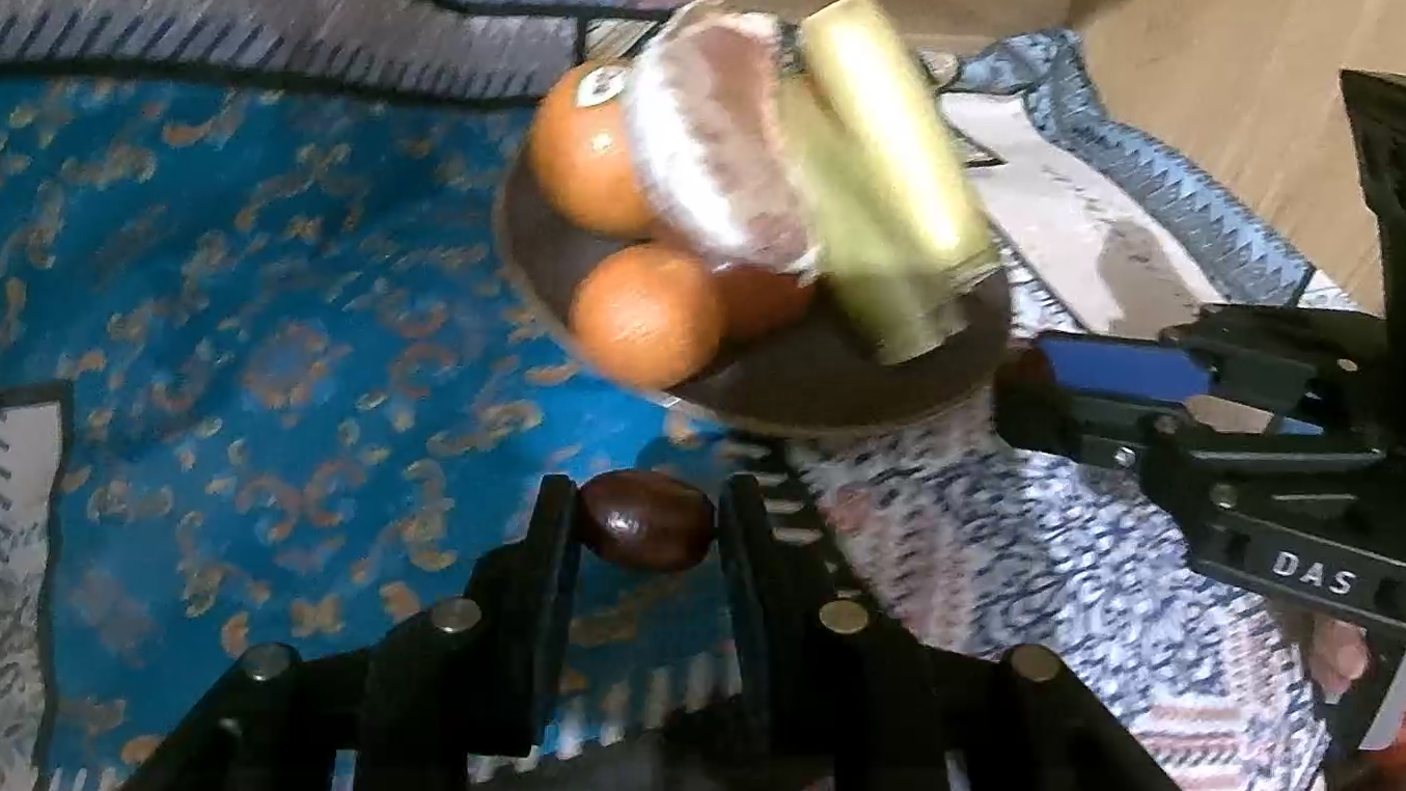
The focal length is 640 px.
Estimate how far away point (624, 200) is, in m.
0.203
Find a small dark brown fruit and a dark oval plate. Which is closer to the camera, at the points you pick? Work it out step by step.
Small dark brown fruit: pixel (642, 518), depth ≈ 11.5 cm
Dark oval plate: pixel (809, 378), depth ≈ 19.1 cm
Depths: 11.5 < 19.1
Closer to the camera: small dark brown fruit
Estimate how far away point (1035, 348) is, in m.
0.164
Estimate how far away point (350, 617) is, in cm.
13.4
